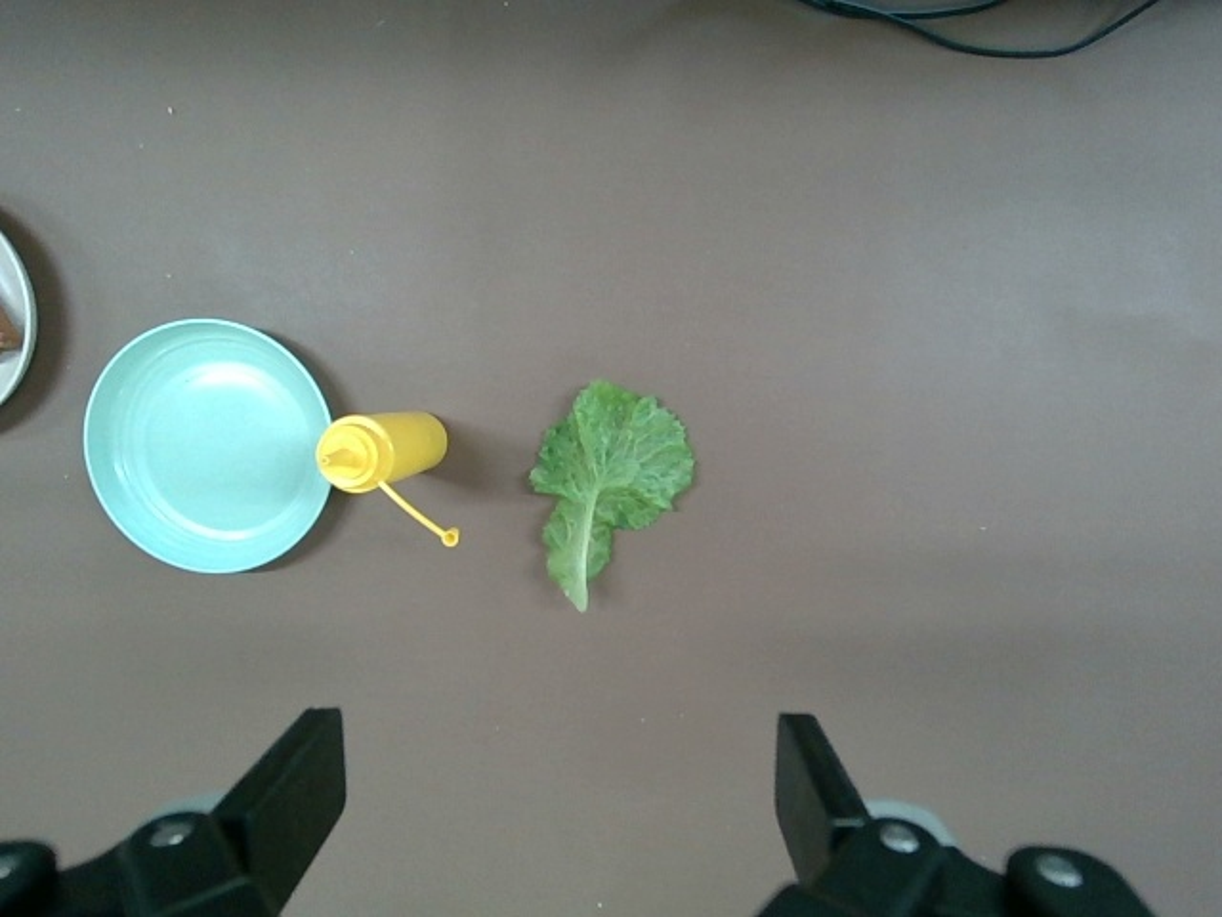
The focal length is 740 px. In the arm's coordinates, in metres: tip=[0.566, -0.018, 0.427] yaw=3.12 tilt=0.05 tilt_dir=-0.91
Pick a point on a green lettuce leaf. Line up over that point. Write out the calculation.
Green lettuce leaf: pixel (617, 463)
Where the gripper would land: (615, 499)
Error right in the image ≈ 0.002 m
Error up in the image ≈ 0.028 m
Image right, in the arm's axes = (cos(yaw), sin(yaw)) = (cos(3.12), sin(3.12)) = (-1.000, 0.022)
Image up, in the arm's axes = (-sin(yaw), cos(yaw)) = (-0.022, -1.000)
Move = error right × image right + error up × image up = 0.002 × (-1.000, 0.022) + 0.028 × (-0.022, -1.000) = (-0.003, -0.028) m
Goal = tip + move = (0.566, -0.018) + (-0.003, -0.028) = (0.563, -0.046) m
Length of the move = √((-0.003)² + (-0.028)²) = 0.028 m
Lined up before moving (within 0.02 m)? 0.028 ≥ 0.02, so no
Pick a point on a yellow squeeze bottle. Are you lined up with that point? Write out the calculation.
Yellow squeeze bottle: pixel (367, 453)
Where the gripper would land: (615, 499)
Error right in the image ≈ -0.144 m
Error up in the image ≈ 0.046 m
Image right, in the arm's axes = (cos(yaw), sin(yaw)) = (cos(3.12), sin(3.12)) = (-1.000, 0.022)
Image up, in the arm's axes = (-sin(yaw), cos(yaw)) = (-0.022, -1.000)
Move = error right × image right + error up × image up = -0.144 × (-1.000, 0.022) + 0.046 × (-0.022, -1.000) = (0.143, -0.049) m
Goal = tip + move = (0.566, -0.018) + (0.143, -0.049) = (0.709, -0.067) m
Length of the move = √(0.143² + (-0.049)²) = 0.151 m
Lined up (within 0.02 m)? 0.151 ≥ 0.02, so no
